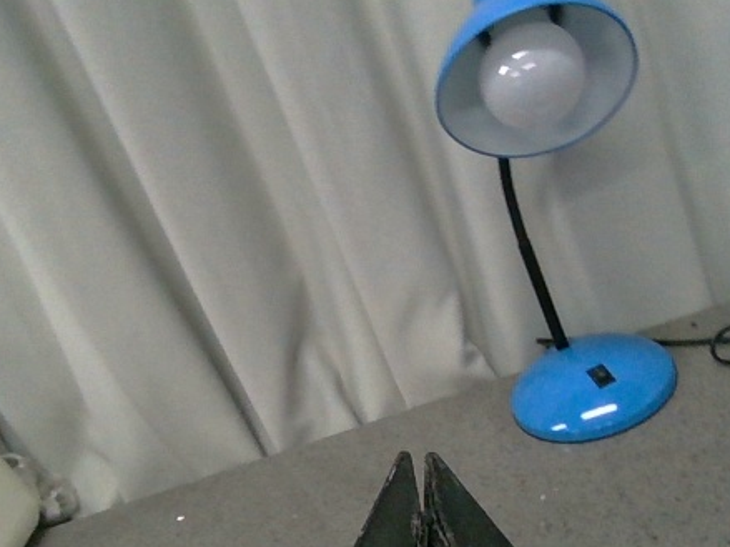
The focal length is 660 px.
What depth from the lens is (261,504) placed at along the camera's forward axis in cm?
64.7

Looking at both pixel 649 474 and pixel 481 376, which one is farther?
pixel 481 376

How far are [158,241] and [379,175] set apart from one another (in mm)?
235

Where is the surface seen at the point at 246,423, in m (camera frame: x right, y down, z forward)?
(-0.134, 0.171, 0.740)

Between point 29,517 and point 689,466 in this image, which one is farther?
point 29,517

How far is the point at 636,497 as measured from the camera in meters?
0.45

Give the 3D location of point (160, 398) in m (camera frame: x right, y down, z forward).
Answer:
(-0.220, 0.134, 0.697)

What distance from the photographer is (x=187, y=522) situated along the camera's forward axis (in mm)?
677

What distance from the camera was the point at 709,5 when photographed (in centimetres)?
54.1

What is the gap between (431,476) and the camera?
0.301ft

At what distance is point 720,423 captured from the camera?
1.569ft

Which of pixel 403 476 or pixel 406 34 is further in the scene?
pixel 406 34

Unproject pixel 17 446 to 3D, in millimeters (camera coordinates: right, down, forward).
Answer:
(-428, 213, 786)

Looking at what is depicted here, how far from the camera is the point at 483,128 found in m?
0.44

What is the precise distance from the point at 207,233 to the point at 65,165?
0.478ft

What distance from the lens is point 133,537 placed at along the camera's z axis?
27.51 inches

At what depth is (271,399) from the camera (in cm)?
69.6

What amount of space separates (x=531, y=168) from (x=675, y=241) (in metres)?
0.15

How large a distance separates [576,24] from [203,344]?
1.575 ft

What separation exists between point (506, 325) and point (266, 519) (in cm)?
29.9

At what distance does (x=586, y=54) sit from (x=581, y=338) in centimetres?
28.7

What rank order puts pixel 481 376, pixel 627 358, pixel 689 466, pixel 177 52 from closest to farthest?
pixel 689 466, pixel 627 358, pixel 177 52, pixel 481 376

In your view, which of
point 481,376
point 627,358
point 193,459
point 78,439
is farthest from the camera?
point 78,439
